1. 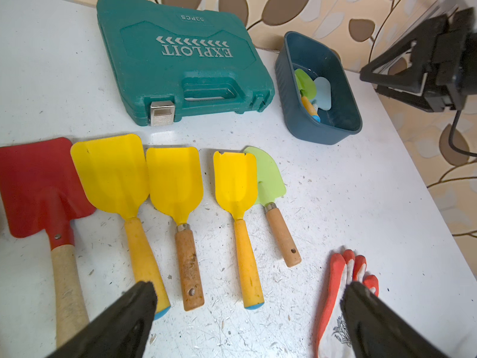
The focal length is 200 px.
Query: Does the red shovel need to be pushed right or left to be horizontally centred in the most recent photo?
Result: Right.
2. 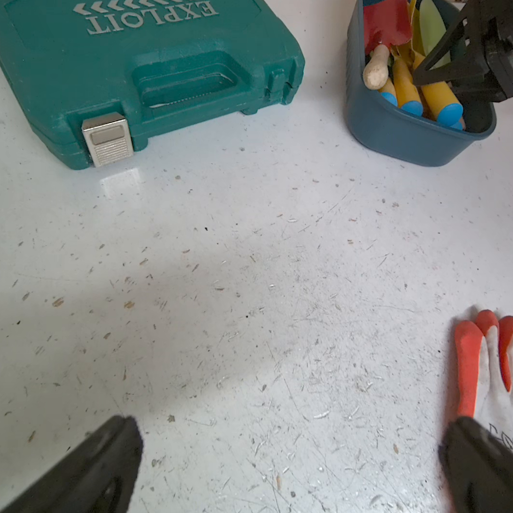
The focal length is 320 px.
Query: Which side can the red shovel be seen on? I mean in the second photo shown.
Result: Right.
